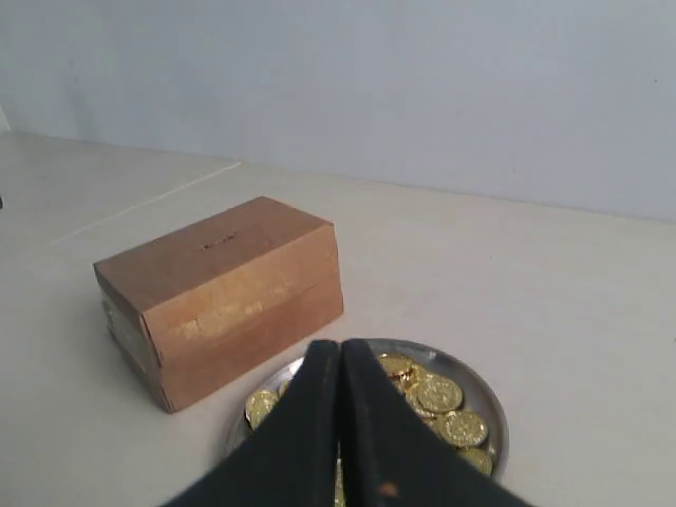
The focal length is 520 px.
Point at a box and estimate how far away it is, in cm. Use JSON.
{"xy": [214, 296], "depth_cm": 43.7}
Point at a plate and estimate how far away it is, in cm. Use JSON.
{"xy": [482, 401], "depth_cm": 39.3}
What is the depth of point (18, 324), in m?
0.623
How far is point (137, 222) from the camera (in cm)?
87.9
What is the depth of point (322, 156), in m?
0.941
